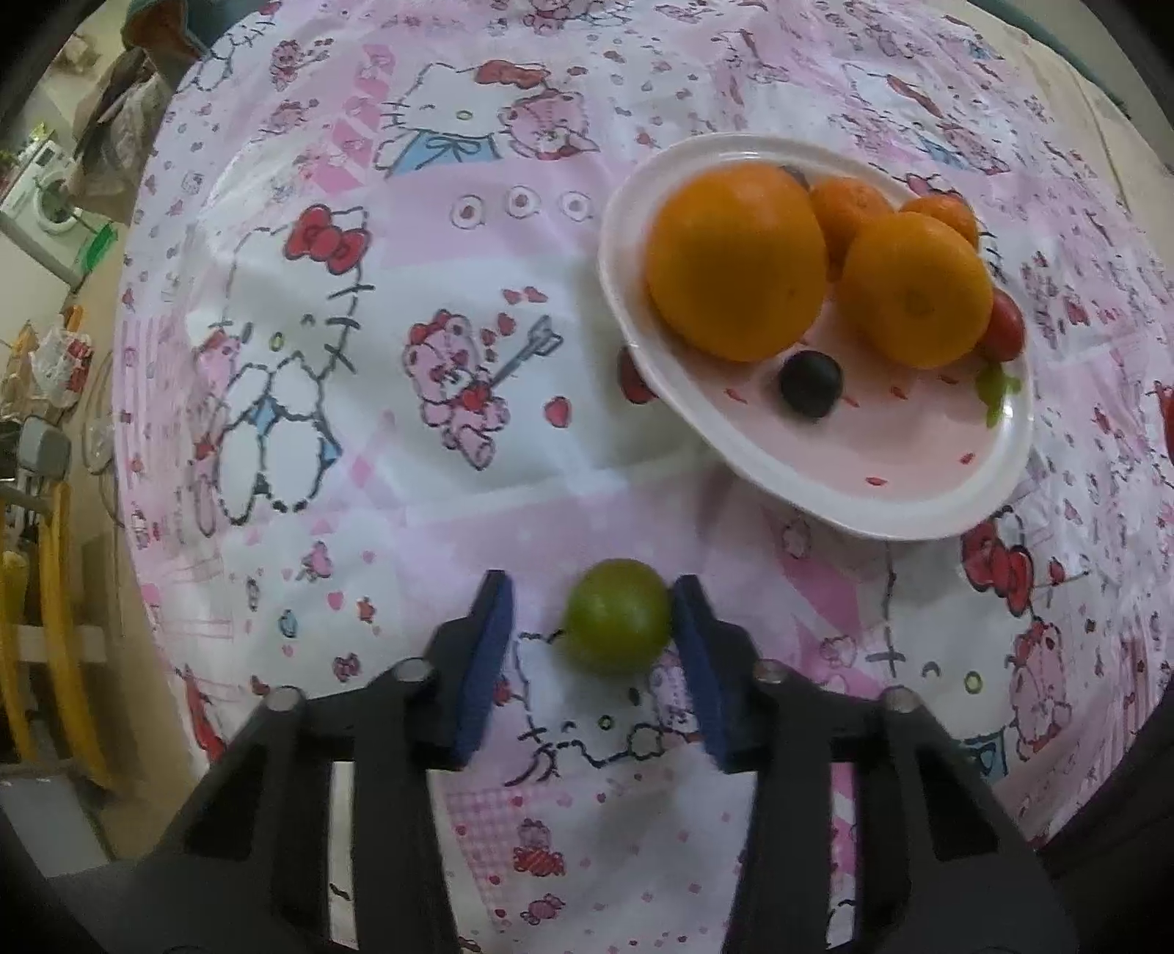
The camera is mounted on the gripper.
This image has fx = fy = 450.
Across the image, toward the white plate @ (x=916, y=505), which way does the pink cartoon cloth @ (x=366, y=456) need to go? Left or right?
right

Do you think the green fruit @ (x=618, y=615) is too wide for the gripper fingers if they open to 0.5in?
Yes

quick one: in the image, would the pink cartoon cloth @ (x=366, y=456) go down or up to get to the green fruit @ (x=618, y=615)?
down

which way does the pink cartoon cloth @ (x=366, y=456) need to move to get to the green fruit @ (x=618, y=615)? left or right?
right

